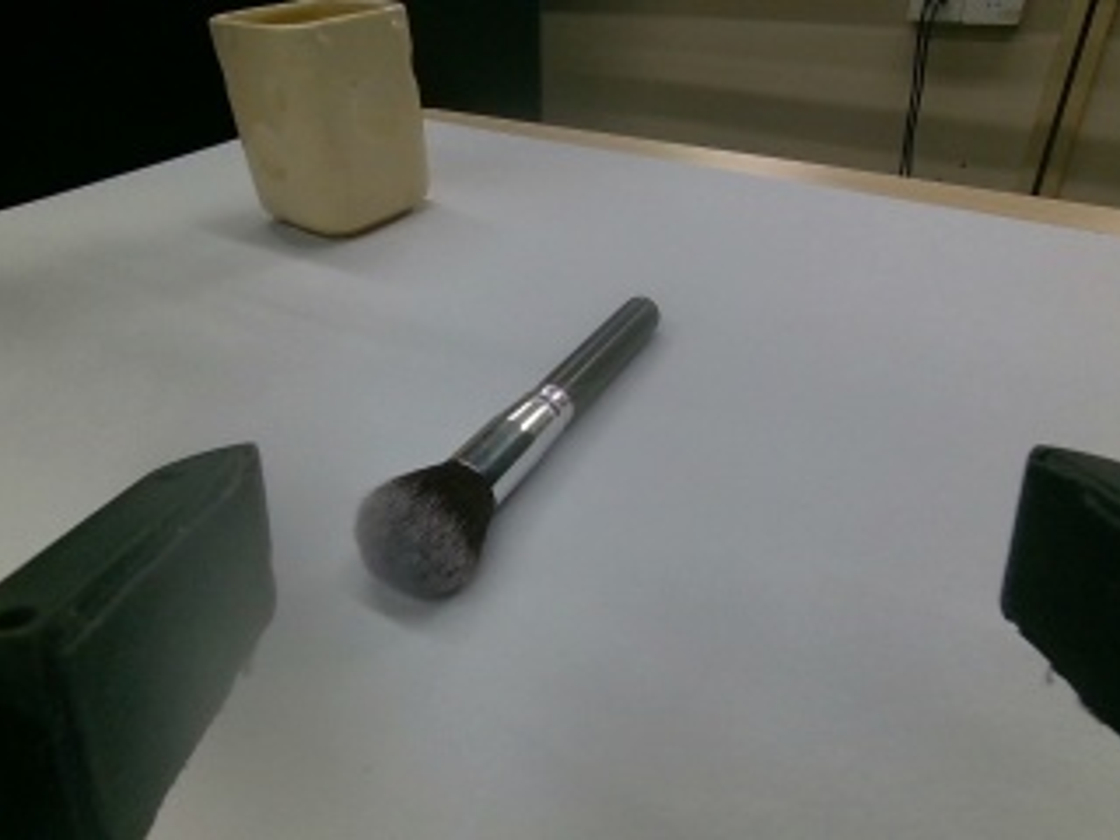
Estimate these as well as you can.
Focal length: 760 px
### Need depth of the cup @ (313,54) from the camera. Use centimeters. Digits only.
36.4

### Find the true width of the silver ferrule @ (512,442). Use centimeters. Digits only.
1.8

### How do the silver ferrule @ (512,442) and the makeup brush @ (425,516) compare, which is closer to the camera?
makeup brush

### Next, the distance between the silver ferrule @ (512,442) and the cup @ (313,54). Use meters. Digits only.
0.247

